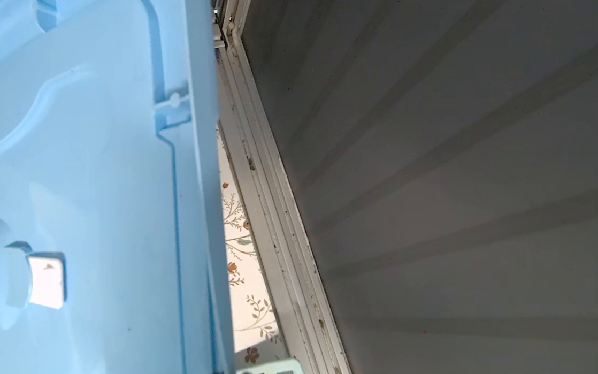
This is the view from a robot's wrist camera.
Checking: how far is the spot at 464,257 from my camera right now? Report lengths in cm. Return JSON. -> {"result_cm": 28.0}
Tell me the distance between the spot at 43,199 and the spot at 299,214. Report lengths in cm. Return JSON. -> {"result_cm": 40.2}
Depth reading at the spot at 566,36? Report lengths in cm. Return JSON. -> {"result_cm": 20.0}
